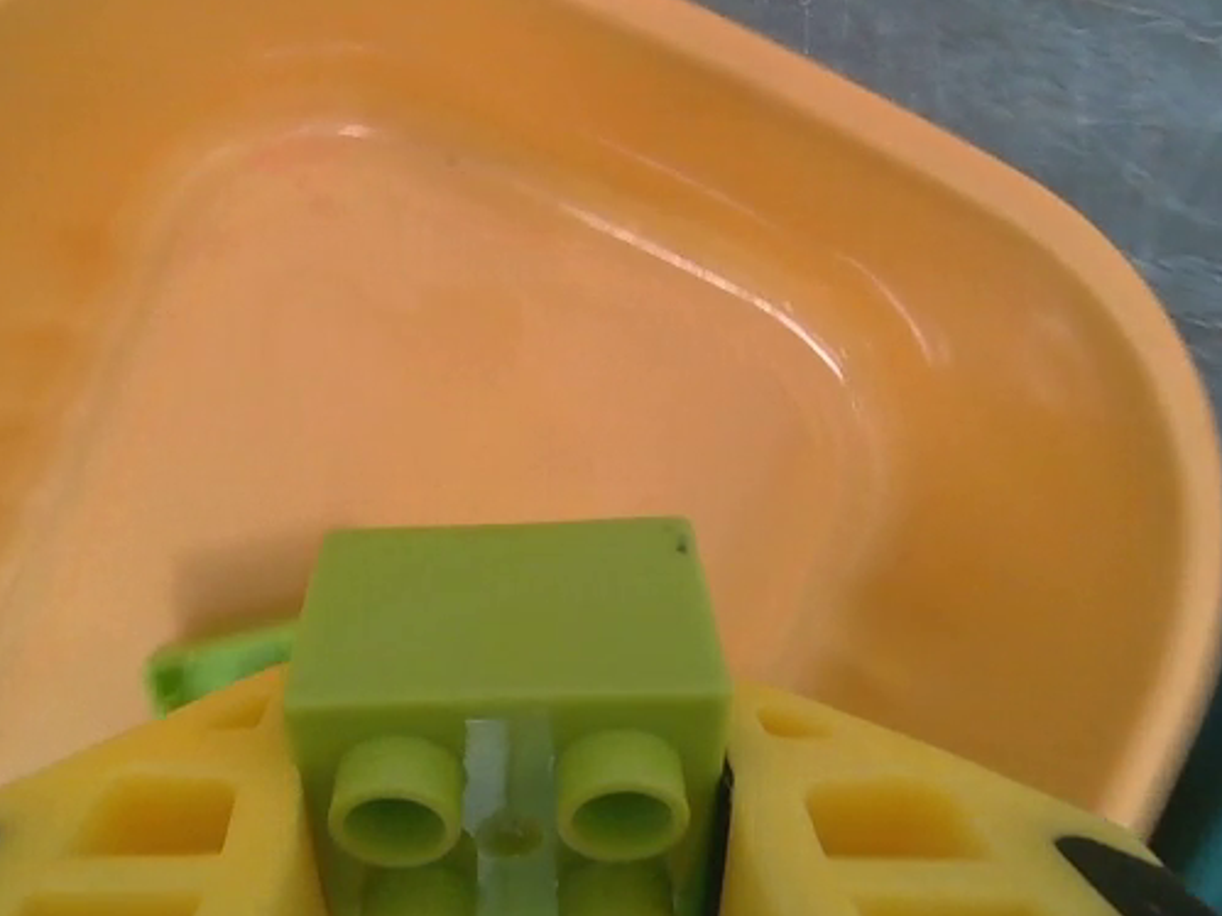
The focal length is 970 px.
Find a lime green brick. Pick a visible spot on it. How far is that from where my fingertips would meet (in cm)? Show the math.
Where the fingertips would meet: at (519, 726), depth ≈ 9.4 cm
Lime green brick: at (510, 691), depth ≈ 6.5 cm
Forward = object depth − fingertip depth = 6.5 − 9.4 = -2.9 cm
Right of the fingertips ≈ -0.1 cm
Down from the fingertips ≈ -1.3 cm
Distance = √(forward² + right² + down²) = √((-2.9)² + (-0.1)² + (-1.3)²) = 3.2 cm
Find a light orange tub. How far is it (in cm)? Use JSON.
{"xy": [282, 202], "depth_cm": 16.1}
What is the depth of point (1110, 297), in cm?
10.9
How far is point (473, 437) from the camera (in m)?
0.167
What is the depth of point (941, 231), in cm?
11.7
